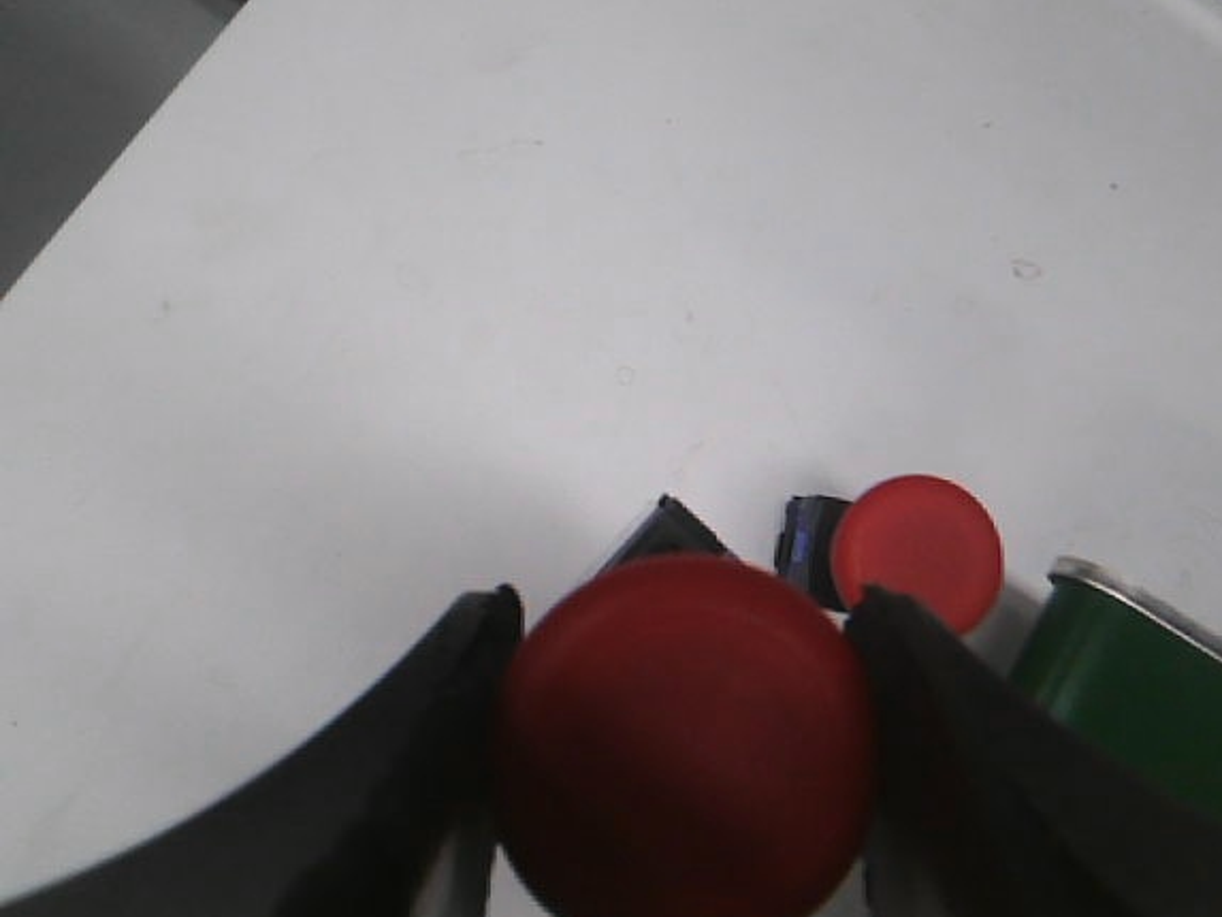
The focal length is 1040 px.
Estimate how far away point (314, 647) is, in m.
0.28
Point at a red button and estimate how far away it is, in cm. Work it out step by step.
Position in the image: (918, 536)
Edge pixels: (837, 529), (1001, 567)
Span in pixels = √((1001 - 837)² + (567 - 529)²) = 168 px
Actual span ≈ 3.6 cm
Distance from the camera = focal length · actual span / span in pixels = 1040 · 3.6 / 168 = 22.3 cm
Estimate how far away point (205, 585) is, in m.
0.28
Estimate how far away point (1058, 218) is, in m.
0.32
